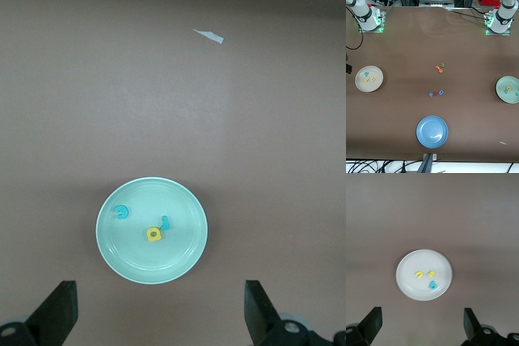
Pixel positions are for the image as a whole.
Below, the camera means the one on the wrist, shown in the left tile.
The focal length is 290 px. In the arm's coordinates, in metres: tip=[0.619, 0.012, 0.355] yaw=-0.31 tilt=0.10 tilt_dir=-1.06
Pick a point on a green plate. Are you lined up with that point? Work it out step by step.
Green plate: pixel (139, 259)
Going straight down, the gripper lands at: (159, 184)
Gap right in the picture ~ -0.041 m
Gap up in the picture ~ -0.143 m
Picture right, in the arm's axes = (cos(yaw), sin(yaw)) = (cos(-0.31), sin(-0.31)) = (0.952, -0.305)
Picture up, in the arm's axes = (-sin(yaw), cos(yaw)) = (0.305, 0.952)
Move = gap right * picture right + gap up * picture up = -0.041 * (0.952, -0.305) + (-0.143) * (0.305, 0.952) = (-0.083, -0.124) m
New position = tip + move = (0.619, 0.012) + (-0.083, -0.124) = (0.536, -0.112) m
Length of the move = sqrt((-0.083)**2 + (-0.124)**2) = 0.149 m
Lined up (within 0.02 m)? 0.149 >= 0.02, so no
